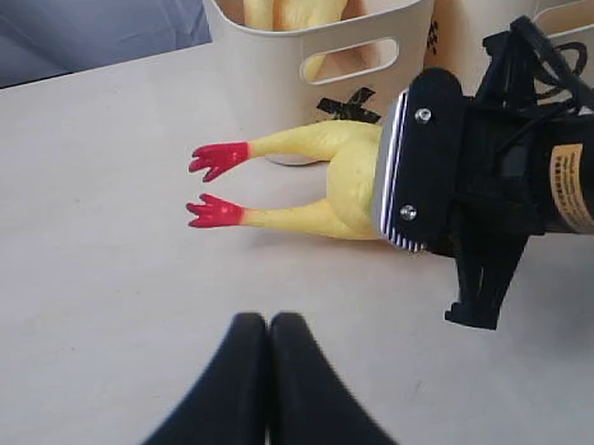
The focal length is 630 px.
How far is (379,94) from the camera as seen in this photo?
506 mm

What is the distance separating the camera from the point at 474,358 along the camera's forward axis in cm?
42.2

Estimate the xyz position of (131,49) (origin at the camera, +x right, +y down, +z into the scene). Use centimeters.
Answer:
(-23.7, -24.9, 88.1)

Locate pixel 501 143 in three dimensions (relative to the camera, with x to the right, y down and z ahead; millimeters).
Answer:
(90, -35, 281)

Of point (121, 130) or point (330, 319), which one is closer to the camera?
point (330, 319)

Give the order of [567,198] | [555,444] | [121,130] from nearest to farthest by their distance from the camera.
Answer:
[567,198], [555,444], [121,130]

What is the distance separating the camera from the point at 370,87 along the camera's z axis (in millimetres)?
497

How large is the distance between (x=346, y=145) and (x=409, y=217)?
0.14m

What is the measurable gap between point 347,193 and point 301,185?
0.15 metres

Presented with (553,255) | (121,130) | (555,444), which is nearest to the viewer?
(555,444)

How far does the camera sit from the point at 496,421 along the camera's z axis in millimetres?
394

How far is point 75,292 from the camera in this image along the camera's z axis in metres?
0.48

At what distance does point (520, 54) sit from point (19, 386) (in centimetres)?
37.1

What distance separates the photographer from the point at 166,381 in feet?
1.38

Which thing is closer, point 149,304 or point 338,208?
point 338,208

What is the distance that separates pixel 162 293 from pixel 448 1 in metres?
0.33

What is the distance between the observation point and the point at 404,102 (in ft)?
0.93

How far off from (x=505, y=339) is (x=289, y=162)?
22.4 centimetres

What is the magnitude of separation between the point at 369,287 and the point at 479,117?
0.669 ft

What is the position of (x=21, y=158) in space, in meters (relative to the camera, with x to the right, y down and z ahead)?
(-0.266, -0.061, 0.592)

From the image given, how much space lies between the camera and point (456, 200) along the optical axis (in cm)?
28.5

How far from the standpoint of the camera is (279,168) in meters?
0.56

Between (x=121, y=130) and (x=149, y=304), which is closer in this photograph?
(x=149, y=304)
